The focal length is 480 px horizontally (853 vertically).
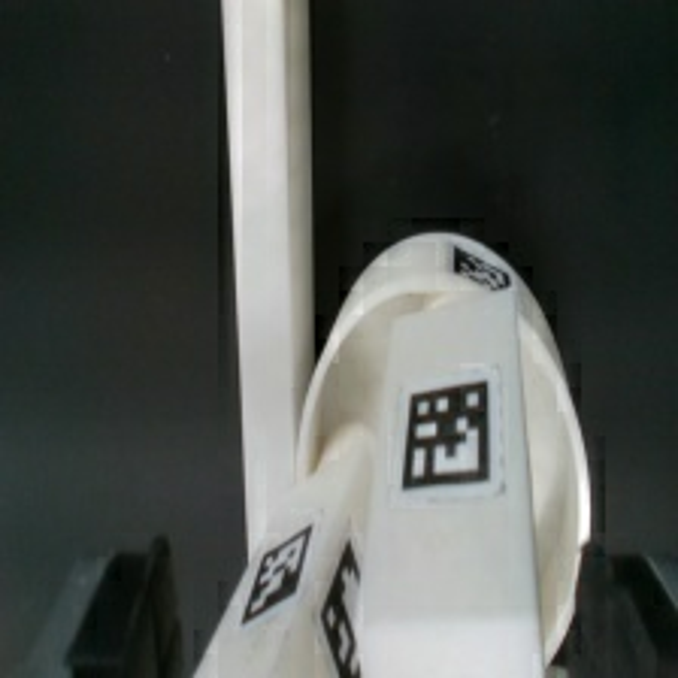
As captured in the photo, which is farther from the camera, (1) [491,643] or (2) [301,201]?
(2) [301,201]

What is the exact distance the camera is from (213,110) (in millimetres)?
190

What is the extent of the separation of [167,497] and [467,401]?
6.40 inches

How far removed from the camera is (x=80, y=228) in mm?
214

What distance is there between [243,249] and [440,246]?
6.9 cm

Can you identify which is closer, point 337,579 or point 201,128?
point 337,579

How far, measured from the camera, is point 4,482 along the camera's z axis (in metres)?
0.255

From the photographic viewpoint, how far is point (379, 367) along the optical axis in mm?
180

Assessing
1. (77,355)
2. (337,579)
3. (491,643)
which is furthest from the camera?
(77,355)

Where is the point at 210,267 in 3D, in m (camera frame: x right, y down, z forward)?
(-0.057, -0.016, 0.203)

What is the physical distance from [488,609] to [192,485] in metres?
0.166

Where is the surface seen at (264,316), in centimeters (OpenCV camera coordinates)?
(-2.8, -0.3, 16.7)

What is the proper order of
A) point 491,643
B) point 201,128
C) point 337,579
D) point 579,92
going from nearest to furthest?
point 491,643, point 337,579, point 579,92, point 201,128

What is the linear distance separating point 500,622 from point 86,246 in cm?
19.7

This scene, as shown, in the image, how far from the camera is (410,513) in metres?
0.114

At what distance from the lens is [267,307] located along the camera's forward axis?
0.167m

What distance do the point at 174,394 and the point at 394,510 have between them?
13.8 cm

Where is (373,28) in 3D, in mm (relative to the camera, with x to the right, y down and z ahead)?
(11, -61, 171)

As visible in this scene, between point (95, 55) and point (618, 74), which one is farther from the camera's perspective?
point (95, 55)

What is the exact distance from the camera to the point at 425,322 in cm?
14.5

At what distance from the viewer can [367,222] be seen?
0.184 metres

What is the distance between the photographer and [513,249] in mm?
175

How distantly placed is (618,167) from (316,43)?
0.108 meters
